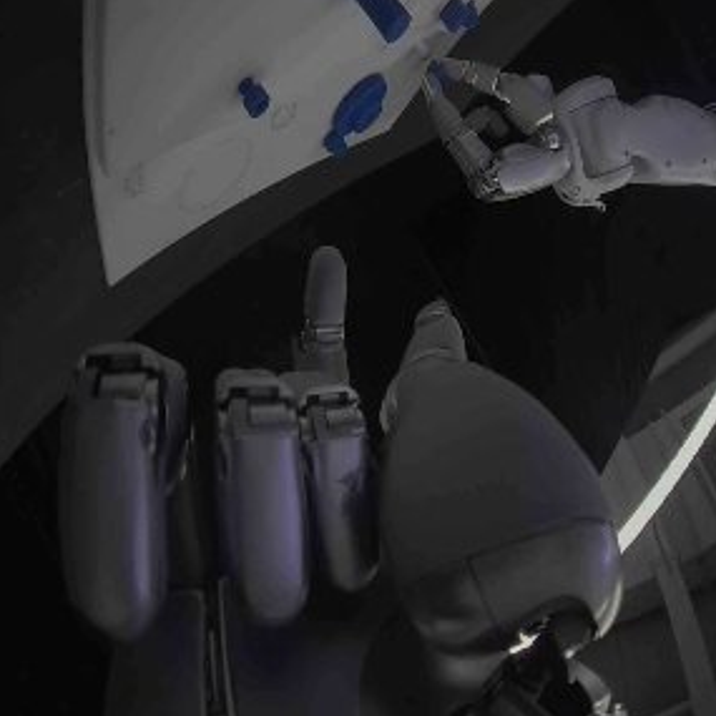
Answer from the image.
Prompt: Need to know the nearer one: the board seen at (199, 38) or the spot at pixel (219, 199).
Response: The board seen at (199, 38).

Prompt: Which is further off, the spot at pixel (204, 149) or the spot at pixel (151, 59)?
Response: The spot at pixel (204, 149).

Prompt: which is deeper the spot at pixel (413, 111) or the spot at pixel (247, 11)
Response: The spot at pixel (413, 111).

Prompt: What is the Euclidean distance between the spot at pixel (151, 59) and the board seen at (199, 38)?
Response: About 0.021 m.

